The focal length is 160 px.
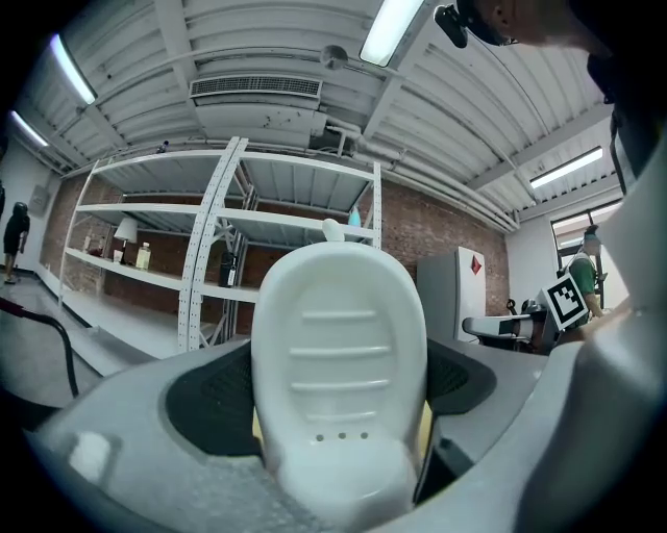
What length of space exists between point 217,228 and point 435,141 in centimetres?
236.7

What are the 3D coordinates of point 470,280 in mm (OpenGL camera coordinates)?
(1184, -163, -1119)

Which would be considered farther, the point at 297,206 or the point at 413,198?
the point at 413,198

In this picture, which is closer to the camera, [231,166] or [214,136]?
[231,166]

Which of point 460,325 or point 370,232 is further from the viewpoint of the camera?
point 460,325

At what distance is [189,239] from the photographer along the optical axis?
1138mm

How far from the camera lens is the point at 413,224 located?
1.801 meters

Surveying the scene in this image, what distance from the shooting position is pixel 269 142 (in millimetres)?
1348

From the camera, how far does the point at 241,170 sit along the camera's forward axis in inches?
38.00

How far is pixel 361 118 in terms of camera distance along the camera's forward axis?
51.27 inches

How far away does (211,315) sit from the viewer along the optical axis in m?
1.131

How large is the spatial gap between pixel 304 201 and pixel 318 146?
2.470 feet

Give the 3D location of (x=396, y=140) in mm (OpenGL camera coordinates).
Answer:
(730, 1455, -1519)

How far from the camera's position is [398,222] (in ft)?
5.740

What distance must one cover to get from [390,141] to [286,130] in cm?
119.7

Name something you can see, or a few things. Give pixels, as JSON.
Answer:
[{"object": "soap dish", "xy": [339, 354]}]

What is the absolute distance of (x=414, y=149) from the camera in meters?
1.600

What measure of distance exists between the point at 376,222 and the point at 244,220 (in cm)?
74.3
